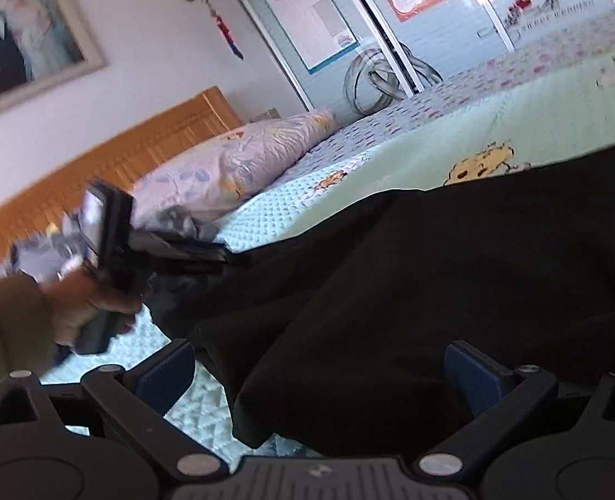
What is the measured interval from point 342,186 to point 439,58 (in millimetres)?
1918

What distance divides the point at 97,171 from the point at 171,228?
793 millimetres

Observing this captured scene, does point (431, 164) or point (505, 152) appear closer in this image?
point (505, 152)

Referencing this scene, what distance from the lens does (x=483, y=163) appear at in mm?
379

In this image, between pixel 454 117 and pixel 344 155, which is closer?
pixel 454 117

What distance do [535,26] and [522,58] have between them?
1.24m

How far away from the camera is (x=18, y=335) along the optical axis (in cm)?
31.4

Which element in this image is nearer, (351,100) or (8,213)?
(8,213)

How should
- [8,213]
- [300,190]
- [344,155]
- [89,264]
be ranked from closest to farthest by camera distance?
[89,264], [300,190], [344,155], [8,213]

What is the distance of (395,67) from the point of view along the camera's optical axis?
2269 mm

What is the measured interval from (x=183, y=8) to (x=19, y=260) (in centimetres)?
194.0

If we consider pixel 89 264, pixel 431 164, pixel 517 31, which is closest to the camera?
pixel 89 264

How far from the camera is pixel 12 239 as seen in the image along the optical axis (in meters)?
1.23

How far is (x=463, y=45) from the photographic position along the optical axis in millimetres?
2000

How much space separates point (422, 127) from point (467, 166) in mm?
390

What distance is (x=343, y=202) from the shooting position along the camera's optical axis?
1.830 feet

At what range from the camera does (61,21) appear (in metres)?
1.58

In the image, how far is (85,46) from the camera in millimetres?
1678

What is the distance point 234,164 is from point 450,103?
2.425 feet

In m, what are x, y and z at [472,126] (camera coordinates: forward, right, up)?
(0.524, 0.229, 0.172)

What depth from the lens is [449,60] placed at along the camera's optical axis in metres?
2.10

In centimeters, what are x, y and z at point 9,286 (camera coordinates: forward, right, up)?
(32.3, -28.9, -3.6)

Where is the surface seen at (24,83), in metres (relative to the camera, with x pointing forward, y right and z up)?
(1.439, -1.294, 0.747)
